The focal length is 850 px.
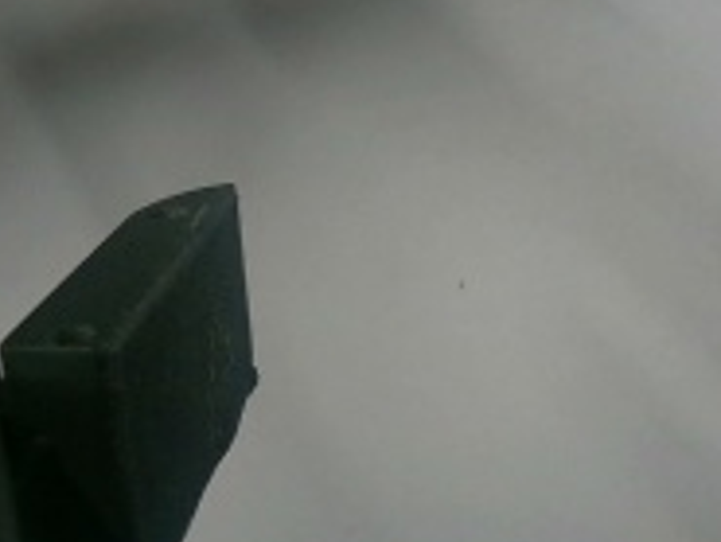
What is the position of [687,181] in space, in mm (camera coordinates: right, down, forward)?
(75, -20, 185)

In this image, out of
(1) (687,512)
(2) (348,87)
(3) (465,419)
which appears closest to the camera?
(1) (687,512)

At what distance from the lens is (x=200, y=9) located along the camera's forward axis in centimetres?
28.4

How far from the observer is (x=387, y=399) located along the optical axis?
7.80 inches

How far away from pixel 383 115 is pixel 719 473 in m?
0.127

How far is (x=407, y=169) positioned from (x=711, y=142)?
0.077 metres

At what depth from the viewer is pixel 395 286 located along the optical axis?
209 millimetres

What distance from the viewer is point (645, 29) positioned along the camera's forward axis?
0.206 meters

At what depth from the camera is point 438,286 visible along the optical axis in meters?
0.204

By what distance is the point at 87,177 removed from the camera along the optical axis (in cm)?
27.6

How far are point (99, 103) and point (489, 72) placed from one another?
135 millimetres

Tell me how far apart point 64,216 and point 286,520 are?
0.422ft

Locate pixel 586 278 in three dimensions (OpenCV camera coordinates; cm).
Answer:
(5.1, 0.2, 18.7)

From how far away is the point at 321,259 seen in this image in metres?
0.223

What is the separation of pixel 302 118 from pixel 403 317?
0.073 meters

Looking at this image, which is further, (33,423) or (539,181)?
(539,181)

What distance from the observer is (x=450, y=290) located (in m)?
0.202

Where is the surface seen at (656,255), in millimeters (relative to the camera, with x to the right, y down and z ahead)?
(66, -3, 182)

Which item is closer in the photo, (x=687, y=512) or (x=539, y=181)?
(x=687, y=512)

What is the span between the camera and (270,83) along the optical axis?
0.841ft

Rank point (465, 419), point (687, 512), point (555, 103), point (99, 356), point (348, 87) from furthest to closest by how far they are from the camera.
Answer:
1. point (348, 87)
2. point (555, 103)
3. point (465, 419)
4. point (687, 512)
5. point (99, 356)

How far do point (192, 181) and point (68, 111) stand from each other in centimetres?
6.7

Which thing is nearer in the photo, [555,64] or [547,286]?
[547,286]
